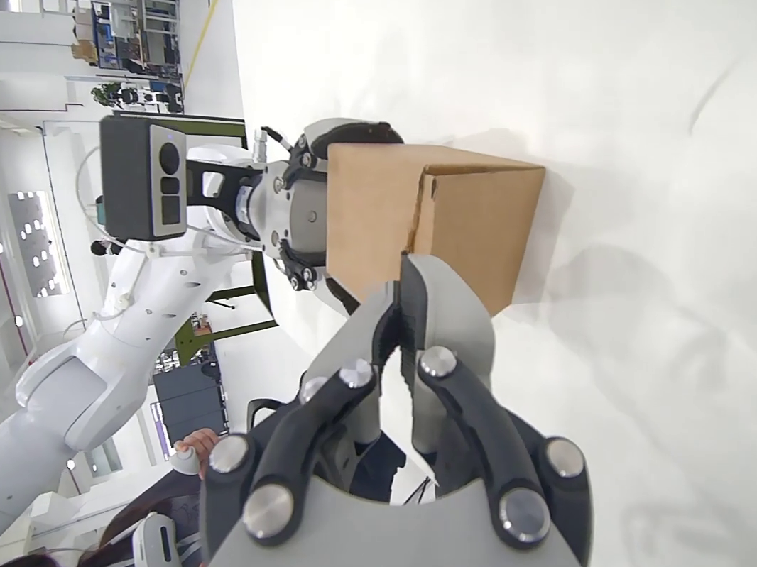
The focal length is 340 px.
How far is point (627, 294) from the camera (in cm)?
15.0
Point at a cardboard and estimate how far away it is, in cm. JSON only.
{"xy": [460, 207], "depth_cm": 13.8}
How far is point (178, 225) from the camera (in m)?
0.185
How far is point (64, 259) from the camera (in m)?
4.788
